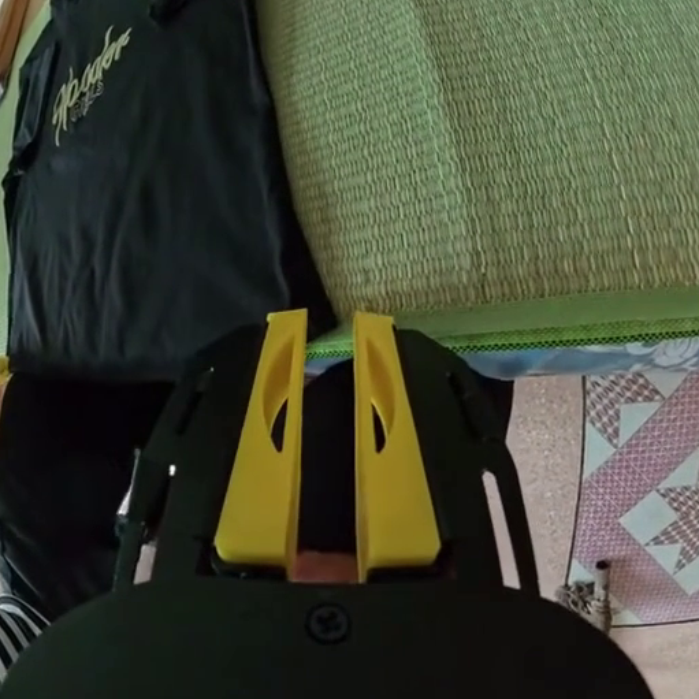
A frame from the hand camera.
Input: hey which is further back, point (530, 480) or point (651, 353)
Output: Point (530, 480) is further.
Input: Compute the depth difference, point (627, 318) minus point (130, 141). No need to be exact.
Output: Roughly -0.14 m.
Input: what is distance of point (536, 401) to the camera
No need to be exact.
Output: Maybe 0.71 m.
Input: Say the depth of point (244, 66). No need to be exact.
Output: 0.22 m or so.
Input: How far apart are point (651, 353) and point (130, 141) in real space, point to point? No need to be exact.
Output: 0.43 m or so.
